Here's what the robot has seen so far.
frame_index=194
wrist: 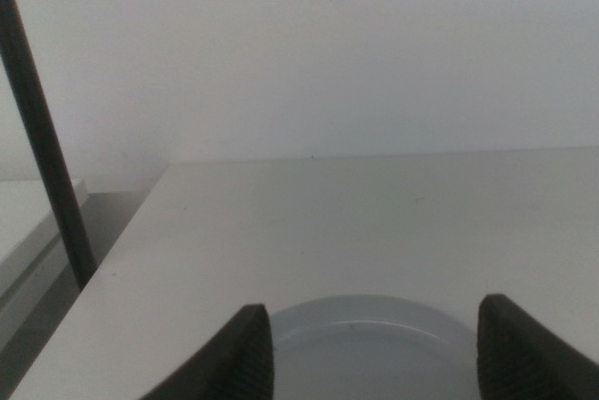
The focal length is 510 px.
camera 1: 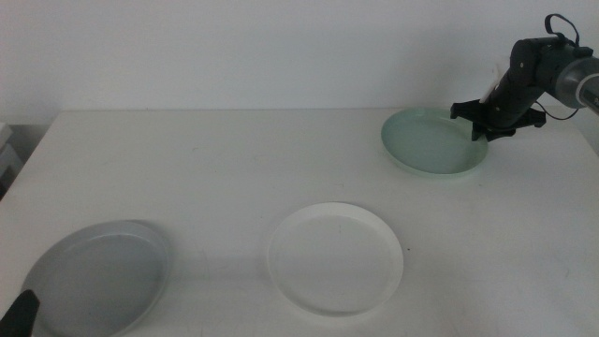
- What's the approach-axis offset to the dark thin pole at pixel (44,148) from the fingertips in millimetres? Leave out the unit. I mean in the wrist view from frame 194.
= 286
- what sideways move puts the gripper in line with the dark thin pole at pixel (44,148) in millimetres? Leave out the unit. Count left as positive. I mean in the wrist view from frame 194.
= +246
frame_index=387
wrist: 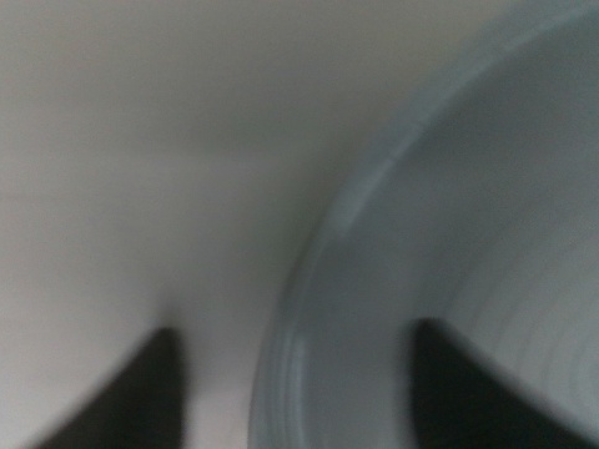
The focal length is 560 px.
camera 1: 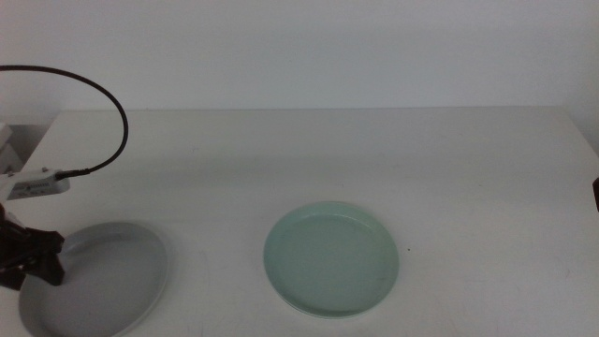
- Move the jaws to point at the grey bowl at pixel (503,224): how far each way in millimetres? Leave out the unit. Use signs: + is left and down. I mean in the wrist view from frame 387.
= (-43, -30)
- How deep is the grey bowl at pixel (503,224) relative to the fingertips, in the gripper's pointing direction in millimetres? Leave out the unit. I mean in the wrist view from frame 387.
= 9
